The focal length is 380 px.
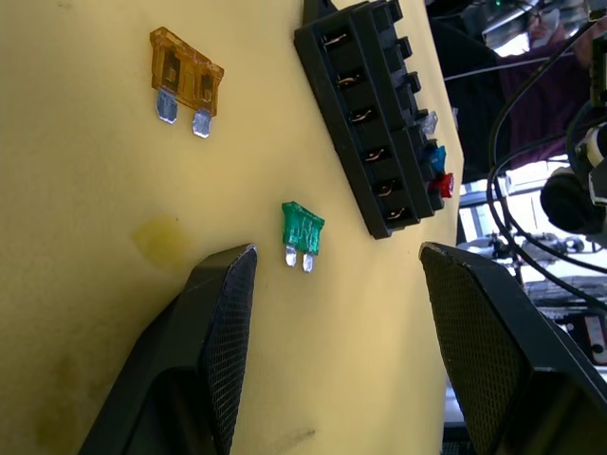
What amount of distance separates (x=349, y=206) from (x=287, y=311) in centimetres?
6.7

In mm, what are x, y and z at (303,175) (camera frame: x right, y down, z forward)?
(0, -17, 129)

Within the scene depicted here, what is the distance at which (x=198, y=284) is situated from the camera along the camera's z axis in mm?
68

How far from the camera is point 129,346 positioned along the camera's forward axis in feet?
0.218

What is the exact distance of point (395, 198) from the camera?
16.6 centimetres

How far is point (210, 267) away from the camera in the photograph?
7.5cm

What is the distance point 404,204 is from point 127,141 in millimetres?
123

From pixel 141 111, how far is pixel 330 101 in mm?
86

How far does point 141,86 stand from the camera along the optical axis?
79 millimetres

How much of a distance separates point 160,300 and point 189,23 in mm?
70

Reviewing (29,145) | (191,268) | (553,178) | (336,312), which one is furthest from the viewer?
(553,178)

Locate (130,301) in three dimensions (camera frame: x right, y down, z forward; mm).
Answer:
(-32, 14, 68)

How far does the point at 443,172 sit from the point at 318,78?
0.076 metres

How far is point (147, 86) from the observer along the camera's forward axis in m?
0.080

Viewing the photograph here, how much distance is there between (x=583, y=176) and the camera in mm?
323

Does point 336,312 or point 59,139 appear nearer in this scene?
point 59,139

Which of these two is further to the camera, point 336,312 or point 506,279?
point 336,312

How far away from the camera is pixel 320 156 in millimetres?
143

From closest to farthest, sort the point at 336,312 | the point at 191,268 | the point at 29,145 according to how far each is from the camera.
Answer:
the point at 29,145 < the point at 191,268 < the point at 336,312

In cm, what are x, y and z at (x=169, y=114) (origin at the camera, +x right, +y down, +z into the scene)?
(-3.0, -2.5, 8.3)

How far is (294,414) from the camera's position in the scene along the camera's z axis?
0.320 feet

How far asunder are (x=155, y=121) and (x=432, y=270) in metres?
0.073

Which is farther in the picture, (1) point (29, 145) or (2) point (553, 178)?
(2) point (553, 178)
